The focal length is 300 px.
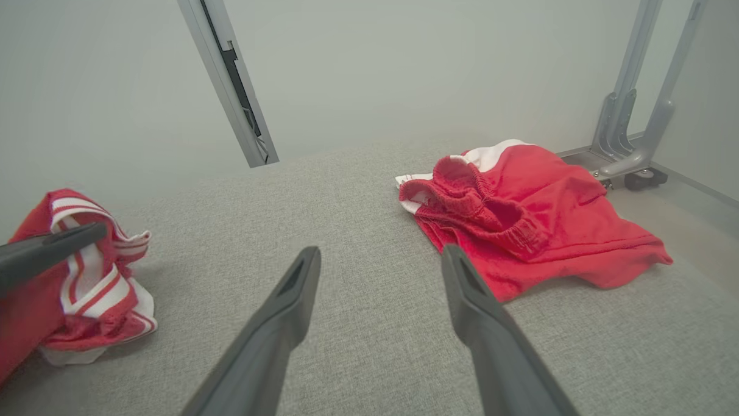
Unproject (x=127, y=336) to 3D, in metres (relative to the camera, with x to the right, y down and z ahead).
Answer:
(-0.152, 0.080, 0.182)

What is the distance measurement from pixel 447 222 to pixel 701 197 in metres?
0.992

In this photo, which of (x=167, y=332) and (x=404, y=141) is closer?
(x=167, y=332)

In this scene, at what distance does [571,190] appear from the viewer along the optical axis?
0.776 feet

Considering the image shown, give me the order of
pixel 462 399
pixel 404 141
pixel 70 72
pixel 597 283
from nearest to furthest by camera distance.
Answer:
pixel 462 399
pixel 597 283
pixel 404 141
pixel 70 72

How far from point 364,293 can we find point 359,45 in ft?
1.970

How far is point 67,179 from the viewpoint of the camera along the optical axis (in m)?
0.642

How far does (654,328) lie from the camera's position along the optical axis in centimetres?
16.6

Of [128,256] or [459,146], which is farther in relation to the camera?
[459,146]

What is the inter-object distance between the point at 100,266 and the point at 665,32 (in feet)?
3.998

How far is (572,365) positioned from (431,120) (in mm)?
701

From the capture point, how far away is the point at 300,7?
23.60 inches

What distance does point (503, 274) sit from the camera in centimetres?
19.0

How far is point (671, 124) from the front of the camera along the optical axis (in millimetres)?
730

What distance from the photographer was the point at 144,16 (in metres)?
0.549

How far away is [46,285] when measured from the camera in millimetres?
168

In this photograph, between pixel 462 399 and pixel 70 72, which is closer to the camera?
pixel 462 399

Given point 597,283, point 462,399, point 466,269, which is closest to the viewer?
point 466,269

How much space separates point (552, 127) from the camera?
34.64 inches

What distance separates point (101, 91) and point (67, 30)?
10.5cm

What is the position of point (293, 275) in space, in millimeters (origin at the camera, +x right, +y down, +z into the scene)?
(-23, 20, 90)

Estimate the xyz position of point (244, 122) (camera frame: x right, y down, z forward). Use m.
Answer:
(-0.278, -0.188, 0.688)

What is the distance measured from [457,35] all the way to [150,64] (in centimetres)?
63.2
